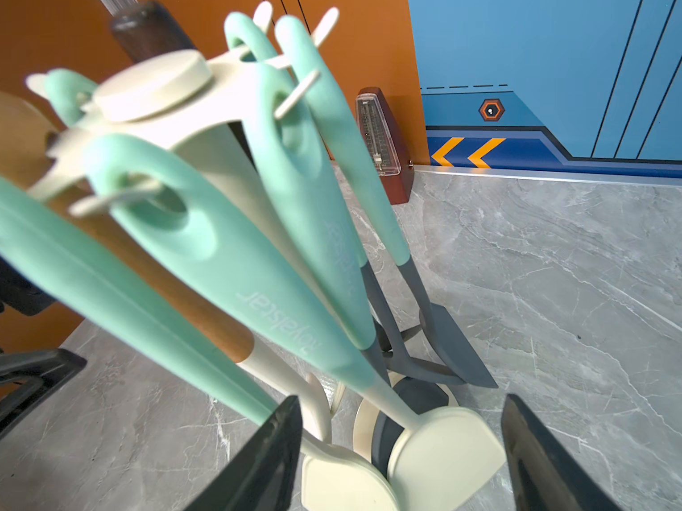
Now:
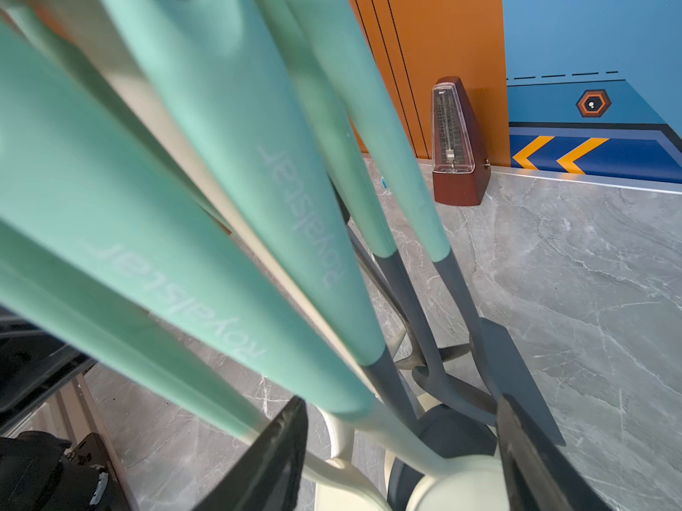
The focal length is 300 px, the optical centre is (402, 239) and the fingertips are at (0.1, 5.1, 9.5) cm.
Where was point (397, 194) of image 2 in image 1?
[374, 224]
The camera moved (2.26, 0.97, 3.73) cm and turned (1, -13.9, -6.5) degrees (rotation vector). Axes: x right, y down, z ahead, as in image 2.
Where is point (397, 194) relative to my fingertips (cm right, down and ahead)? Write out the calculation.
Same point in image 1: (374, 224)
Lens distortion: small
With the camera's turn undone = (374, 224) rotated by (-1, 13.9, 6.5) degrees = (449, 230)
Disparity in x = 449 - 397 = 52 px
Pixels from centre = 449 - 402 = 47 px
Depth = (focal length * move right - pixels from centre * move ahead) / disparity = (300 * 2.26 - 47 * 3.73) / 52 = (678 - 175.31) / 52 = 502.69 / 52 = 9.7 cm
Right of the camera = (x - centre x) * depth / focal length = (397 - 402) * 9.7 / 300 = -0.2 cm
Down from the camera = (y - centre y) * depth / focal length = (194 - 239) * 9.7 / 300 = -1.5 cm
From the fingertips = (right, down, depth) - fingertips = (-0.2, -1.5, 9.7) - (0.1, 5.1, 9.5) = (-0.3, -6.6, 0.2) cm
Between the fingers? no
